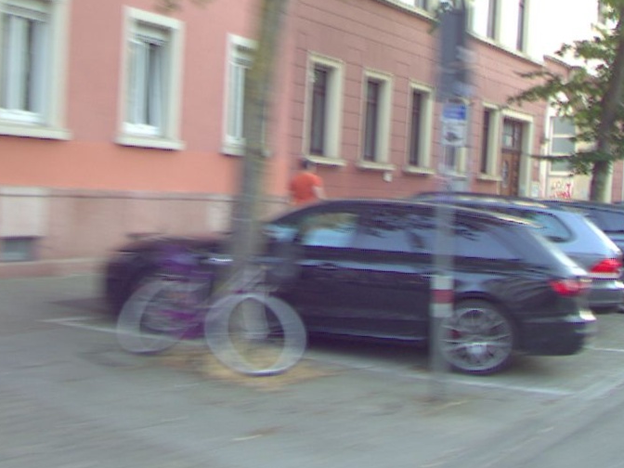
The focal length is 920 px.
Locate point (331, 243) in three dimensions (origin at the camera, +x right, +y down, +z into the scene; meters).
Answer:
(0.16, 0.08, 8.69)

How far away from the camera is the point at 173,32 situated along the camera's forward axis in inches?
544

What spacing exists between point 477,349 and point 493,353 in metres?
0.19

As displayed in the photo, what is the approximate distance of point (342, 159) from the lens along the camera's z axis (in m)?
18.3

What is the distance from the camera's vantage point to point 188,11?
555 inches

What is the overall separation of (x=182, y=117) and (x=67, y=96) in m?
2.51

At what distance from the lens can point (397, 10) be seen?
20.1 meters

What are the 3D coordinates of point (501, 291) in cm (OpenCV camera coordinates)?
(159, 47, 851)

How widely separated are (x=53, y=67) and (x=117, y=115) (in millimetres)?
1384

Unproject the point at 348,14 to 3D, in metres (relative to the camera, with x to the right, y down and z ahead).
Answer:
(0.68, -4.12, 18.36)

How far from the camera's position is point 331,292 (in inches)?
339

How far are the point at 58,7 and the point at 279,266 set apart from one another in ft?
20.2

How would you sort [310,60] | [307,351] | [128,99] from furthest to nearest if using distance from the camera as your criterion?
[310,60] > [128,99] > [307,351]

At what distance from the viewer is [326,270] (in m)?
8.58

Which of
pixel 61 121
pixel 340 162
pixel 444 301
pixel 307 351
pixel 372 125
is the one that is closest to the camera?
pixel 444 301

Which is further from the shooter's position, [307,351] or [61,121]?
[61,121]

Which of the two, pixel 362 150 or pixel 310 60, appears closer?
pixel 310 60

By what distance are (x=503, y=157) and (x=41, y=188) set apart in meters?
17.5

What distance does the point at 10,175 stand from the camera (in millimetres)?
11186

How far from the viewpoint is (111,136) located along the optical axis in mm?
12782

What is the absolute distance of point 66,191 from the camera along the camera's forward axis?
1203cm

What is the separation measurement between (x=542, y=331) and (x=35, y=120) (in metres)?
6.76

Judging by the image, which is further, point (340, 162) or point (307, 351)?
point (340, 162)
